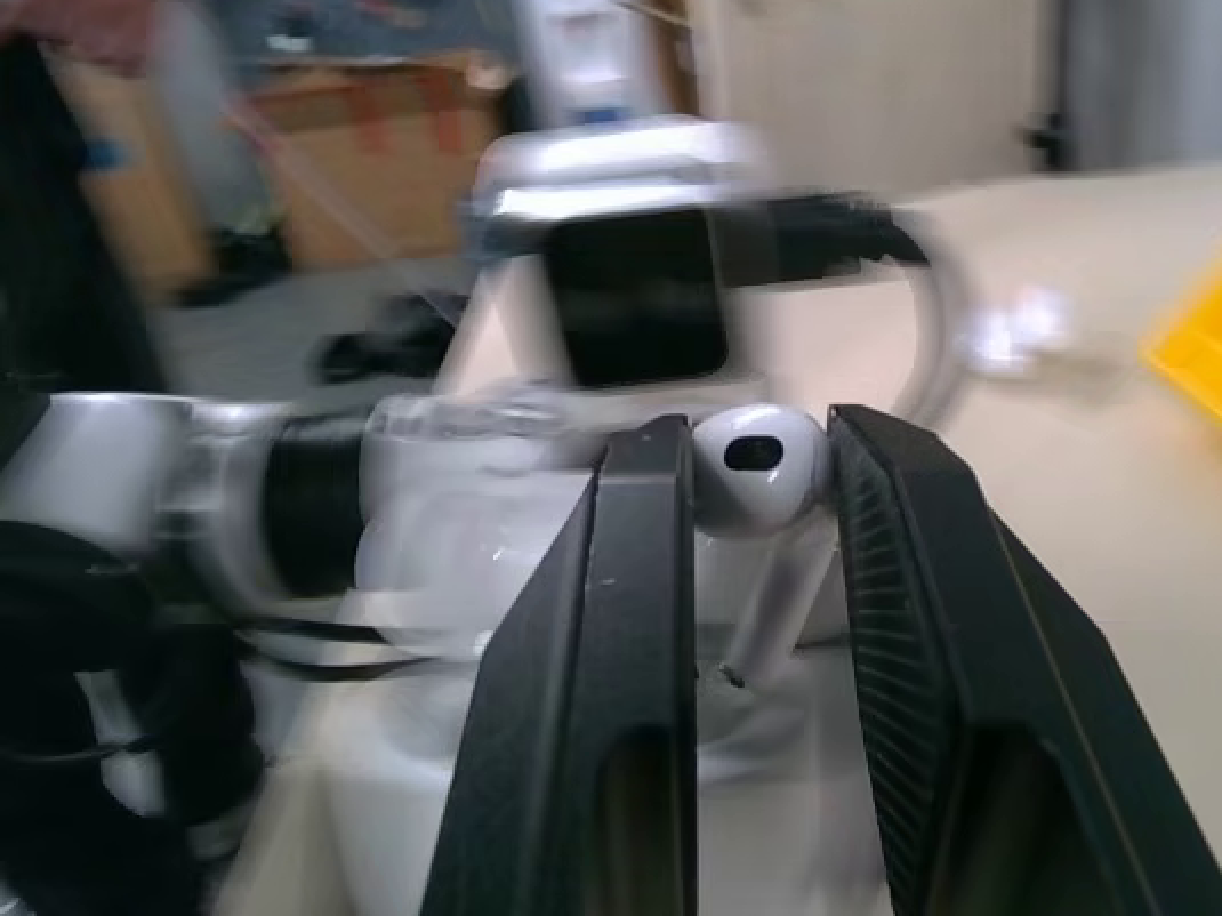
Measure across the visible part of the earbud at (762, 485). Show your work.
True size ≈ 1.4 cm
Edges: (759, 405), (765, 533)
Size in the image = √((765 − 759)² + (533 − 405)²) = 128 px
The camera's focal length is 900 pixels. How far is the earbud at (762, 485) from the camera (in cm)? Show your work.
Distance = focal length × true size / size in the image = 900 × 1.4 / 128 = 9.8 cm
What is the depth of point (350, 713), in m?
0.29
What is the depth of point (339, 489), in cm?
24.9
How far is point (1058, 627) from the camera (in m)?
0.07
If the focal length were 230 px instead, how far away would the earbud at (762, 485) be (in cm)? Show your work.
Distance = focal length × true size / size in the image = 230 × 1.4 / 128 = 2.5 cm
